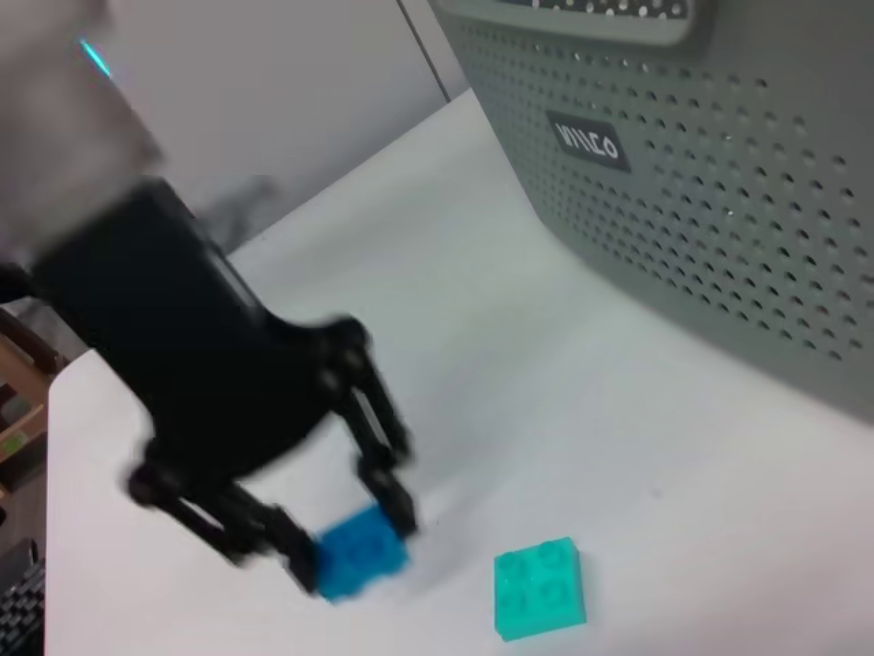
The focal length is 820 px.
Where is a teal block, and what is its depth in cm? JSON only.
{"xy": [538, 580], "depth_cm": 30.2}
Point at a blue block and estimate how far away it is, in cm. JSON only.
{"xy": [359, 550], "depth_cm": 30.7}
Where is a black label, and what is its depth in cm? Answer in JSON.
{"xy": [587, 140], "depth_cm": 33.2}
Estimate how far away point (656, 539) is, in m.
0.305
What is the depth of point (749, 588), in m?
0.274
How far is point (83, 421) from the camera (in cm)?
61.4
